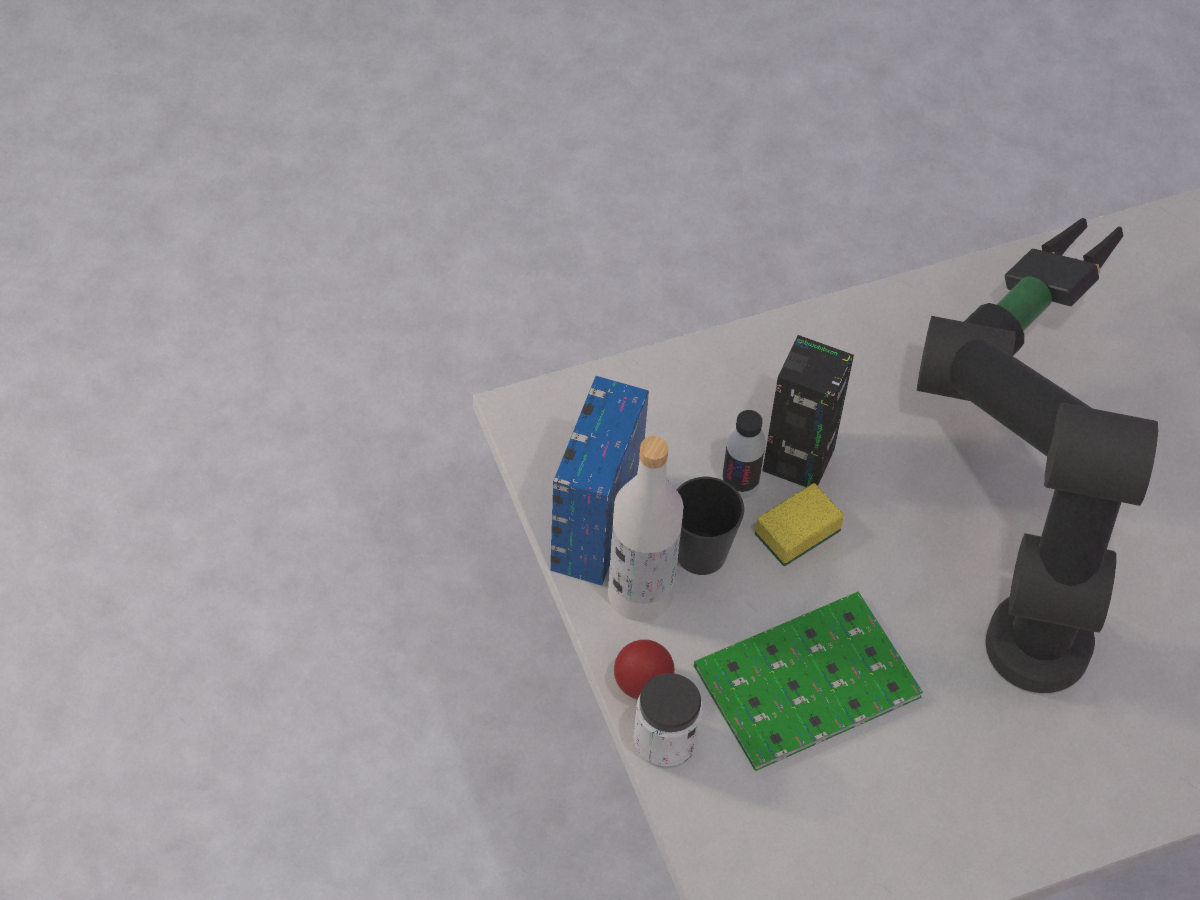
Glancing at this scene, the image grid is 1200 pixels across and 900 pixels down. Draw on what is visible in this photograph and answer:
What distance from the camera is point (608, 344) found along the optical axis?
374.2 centimetres

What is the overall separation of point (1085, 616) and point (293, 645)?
4.157ft

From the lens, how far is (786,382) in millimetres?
2730

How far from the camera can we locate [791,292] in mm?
3812

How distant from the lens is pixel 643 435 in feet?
9.11

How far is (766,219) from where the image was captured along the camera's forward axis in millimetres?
3894

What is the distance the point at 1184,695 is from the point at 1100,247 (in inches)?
21.99

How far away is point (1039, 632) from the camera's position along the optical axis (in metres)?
2.67

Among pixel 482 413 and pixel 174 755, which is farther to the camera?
pixel 174 755

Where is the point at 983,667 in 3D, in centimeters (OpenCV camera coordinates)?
(43.9, 24.9, 274.9)

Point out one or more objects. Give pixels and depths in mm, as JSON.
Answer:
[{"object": "book", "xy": [807, 680], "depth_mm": 2717}, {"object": "sponge", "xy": [799, 524], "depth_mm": 2807}]

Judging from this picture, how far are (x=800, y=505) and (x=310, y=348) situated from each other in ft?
3.77

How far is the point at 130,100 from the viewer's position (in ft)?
13.09

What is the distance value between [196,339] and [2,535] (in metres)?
0.44

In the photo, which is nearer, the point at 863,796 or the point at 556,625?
the point at 863,796

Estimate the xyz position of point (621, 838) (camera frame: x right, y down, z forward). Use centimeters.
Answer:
(2.9, 53.0, 327.3)

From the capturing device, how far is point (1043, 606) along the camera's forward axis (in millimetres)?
2610

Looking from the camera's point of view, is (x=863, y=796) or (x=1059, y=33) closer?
(x=863, y=796)
